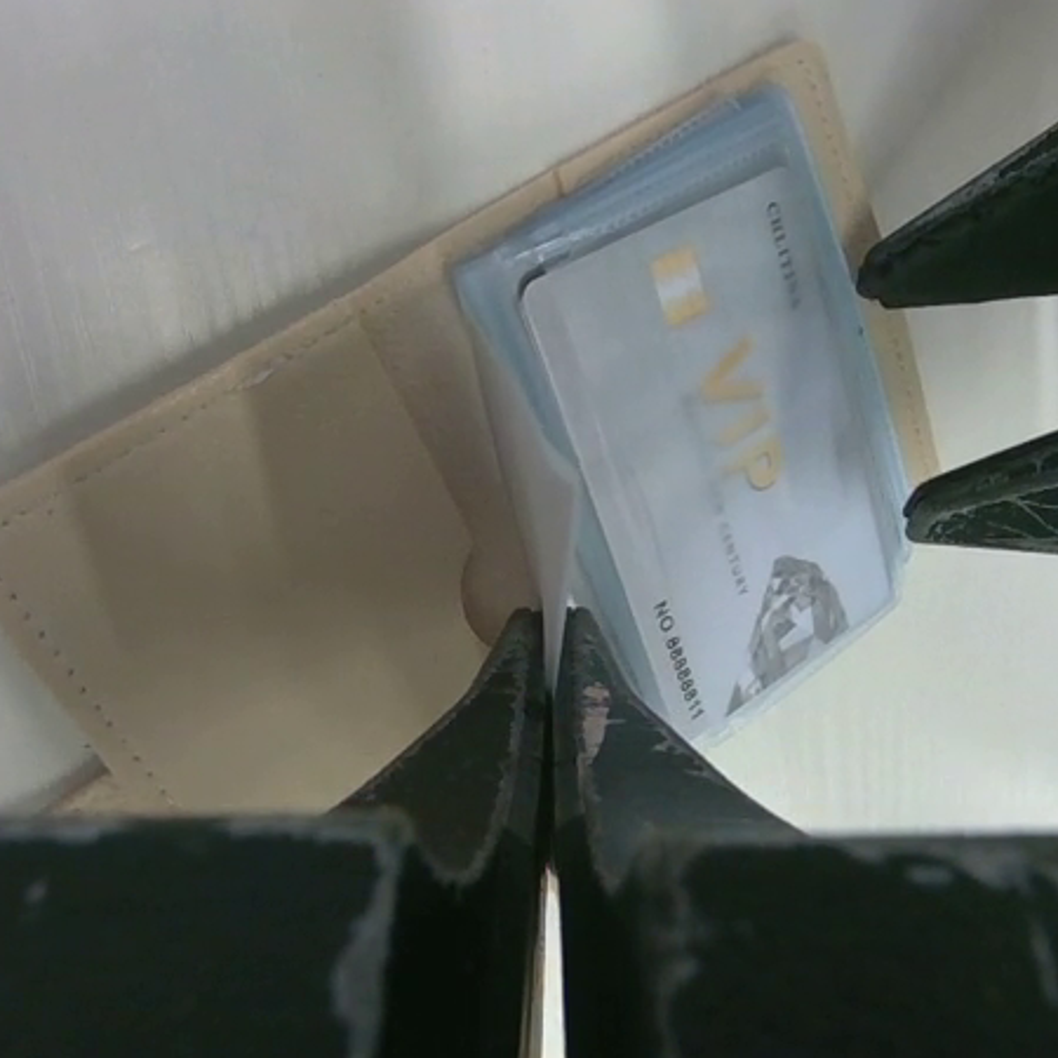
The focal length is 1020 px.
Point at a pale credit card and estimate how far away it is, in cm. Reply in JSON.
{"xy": [692, 344], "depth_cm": 16.5}
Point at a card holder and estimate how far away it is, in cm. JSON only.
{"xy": [240, 572], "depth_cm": 14.4}
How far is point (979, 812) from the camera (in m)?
0.256
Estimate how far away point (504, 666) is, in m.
0.116
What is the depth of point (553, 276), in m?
0.153
